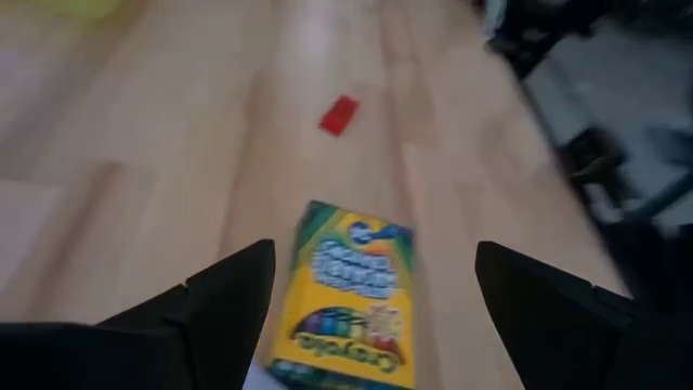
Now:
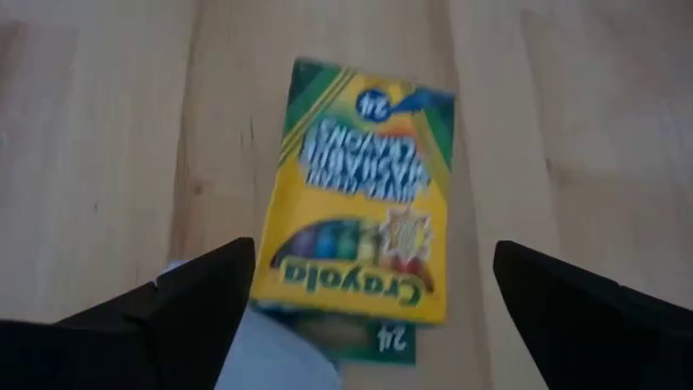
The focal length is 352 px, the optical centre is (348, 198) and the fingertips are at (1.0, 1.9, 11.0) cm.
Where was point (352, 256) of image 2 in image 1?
[347, 335]
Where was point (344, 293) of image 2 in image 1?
[342, 360]
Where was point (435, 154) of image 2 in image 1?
[402, 267]
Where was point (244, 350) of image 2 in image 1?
out of view
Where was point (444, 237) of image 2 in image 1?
[410, 326]
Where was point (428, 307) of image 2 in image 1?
[401, 374]
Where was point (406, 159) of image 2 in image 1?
[382, 270]
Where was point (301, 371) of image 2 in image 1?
out of view
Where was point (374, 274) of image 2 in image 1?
[362, 348]
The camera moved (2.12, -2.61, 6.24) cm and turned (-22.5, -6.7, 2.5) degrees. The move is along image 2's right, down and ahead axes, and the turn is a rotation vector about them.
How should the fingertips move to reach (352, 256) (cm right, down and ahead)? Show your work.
In image 1: (347, 335)
Lens distortion: small
With the camera's turn undone = (347, 335) rotated by (22.5, 6.7, -2.5) degrees = (390, 190)
Disparity in y = 190 - 256 = -66 px
Pixels from centre = 190 - 198 = -8 px
Depth = (focal length * move down - pixels from centre * move ahead) / disparity = (352 * (-2.61) - (-8) * 6.24) / (-66) = (-918.72 - (-49.92)) / (-66) = -868.8 / (-66) = 13.2 cm
Right of the camera = (x - centre x) * depth / focal length = (352 - 348) * 13.2 / 352 = 0.1 cm
Down from the camera = (y - centre y) * depth / focal length = (256 - 198) * 13.2 / 352 = 2.2 cm
Offset = (right, down, depth) - fingertips = (0.1, 2.2, 13.2) - (1.0, 1.9, 11.0) = (-0.9, 0.3, 2.2) cm
If I closed now, would that point be between the fingertips? no
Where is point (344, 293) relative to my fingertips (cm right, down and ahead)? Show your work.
In image 1: (342, 360)
Lens distortion: small
With the camera's turn undone = (342, 360) rotated by (22.5, 6.7, -2.5) degrees = (386, 211)
Disparity in y = 211 - 293 = -82 px
Pixels from centre = 211 - 198 = 13 px
Depth = (focal length * move down - pixels from centre * move ahead) / disparity = (352 * (-2.61) - 13 * 6.24) / (-82) = (-918.72 - 81.12) / (-82) = -999.84 / (-82) = 12.2 cm
Right of the camera = (x - centre x) * depth / focal length = (344 - 348) * 12.2 / 352 = -0.1 cm
Down from the camera = (y - centre y) * depth / focal length = (293 - 198) * 12.2 / 352 = 3.3 cm
Offset = (right, down, depth) - fingertips = (-0.1, 3.3, 12.2) - (1.0, 1.9, 11.0) = (-1.1, 1.4, 1.2) cm
If I closed now, would that point be between the fingertips? maybe
